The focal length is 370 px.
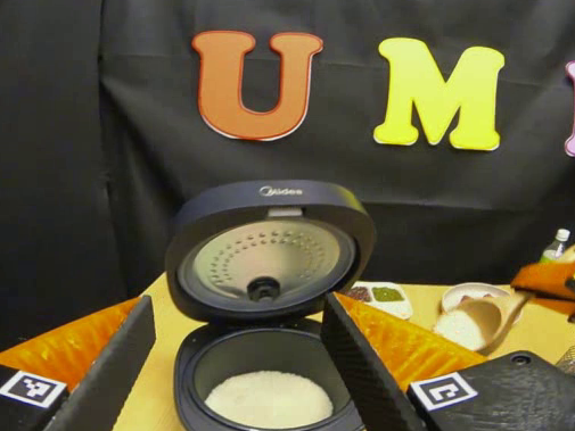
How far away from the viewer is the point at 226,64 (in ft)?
2.55

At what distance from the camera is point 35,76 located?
60.3 cm

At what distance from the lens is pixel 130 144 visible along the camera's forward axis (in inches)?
34.01

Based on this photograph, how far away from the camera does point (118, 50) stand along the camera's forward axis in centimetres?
74.8

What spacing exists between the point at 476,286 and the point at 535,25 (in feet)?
2.47

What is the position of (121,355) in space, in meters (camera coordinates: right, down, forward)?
(-0.054, 0.057, 0.108)

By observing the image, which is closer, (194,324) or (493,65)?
(194,324)

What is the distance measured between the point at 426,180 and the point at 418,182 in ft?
0.07

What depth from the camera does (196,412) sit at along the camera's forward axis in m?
0.32

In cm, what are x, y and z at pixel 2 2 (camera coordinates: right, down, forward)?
(-58.9, -46.6, 44.9)

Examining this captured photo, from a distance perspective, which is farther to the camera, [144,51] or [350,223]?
[144,51]

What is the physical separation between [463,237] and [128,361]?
900mm

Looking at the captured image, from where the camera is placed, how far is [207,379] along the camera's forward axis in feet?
1.33

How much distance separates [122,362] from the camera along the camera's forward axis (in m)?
0.11

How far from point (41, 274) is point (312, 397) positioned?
70.8cm

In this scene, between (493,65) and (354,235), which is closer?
(354,235)

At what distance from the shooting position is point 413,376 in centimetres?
9.2

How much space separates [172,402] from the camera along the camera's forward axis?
0.44 m

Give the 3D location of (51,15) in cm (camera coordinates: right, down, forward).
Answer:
(-53.5, -49.1, 57.3)

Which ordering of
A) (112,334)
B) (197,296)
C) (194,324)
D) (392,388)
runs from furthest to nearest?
(194,324)
(197,296)
(112,334)
(392,388)

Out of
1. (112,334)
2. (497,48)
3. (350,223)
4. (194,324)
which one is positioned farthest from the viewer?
(497,48)

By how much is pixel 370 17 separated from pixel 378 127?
0.30 metres

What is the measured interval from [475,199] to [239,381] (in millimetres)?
706
